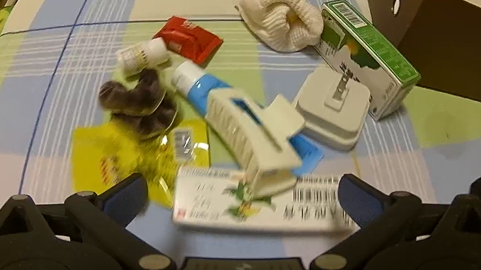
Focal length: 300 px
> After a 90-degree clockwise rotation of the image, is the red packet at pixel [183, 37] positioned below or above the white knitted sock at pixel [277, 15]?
Above.
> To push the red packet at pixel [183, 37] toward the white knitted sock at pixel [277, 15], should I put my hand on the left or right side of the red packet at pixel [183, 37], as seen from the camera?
Left.
